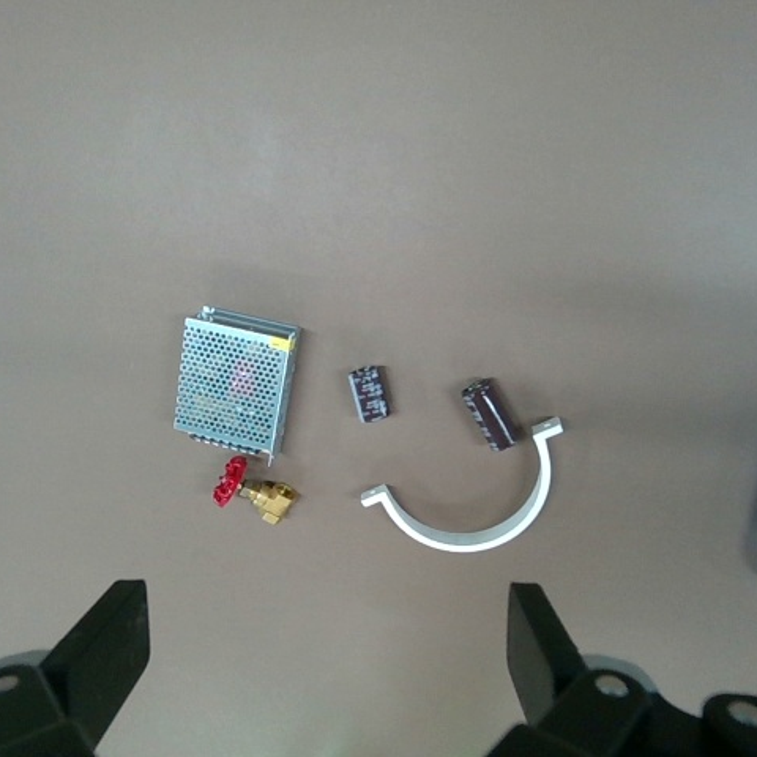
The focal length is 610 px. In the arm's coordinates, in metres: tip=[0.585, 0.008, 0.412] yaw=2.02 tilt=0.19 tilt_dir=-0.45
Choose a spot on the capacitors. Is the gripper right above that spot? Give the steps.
Capacitors: at (371, 395)
Spot straight below the gripper: (420, 361)
Error right in the picture ≈ -0.042 m
Error up in the picture ≈ -0.027 m
Picture right, in the arm's axes = (cos(yaw), sin(yaw)) = (cos(2.02), sin(2.02)) = (-0.434, 0.901)
Picture up, in the arm's axes = (-sin(yaw), cos(yaw)) = (-0.901, -0.434)
Move = error right × picture right + error up × picture up = -0.042 × (-0.434, 0.901) + (-0.027) × (-0.901, -0.434) = (0.043, -0.026) m
Goal = tip + move = (0.585, 0.008) + (0.043, -0.026) = (0.628, -0.018) m
Length of the move = √(0.043² + (-0.026)²) = 0.050 m
Lined up (within 0.02 m)? 0.050 ≥ 0.02, so no
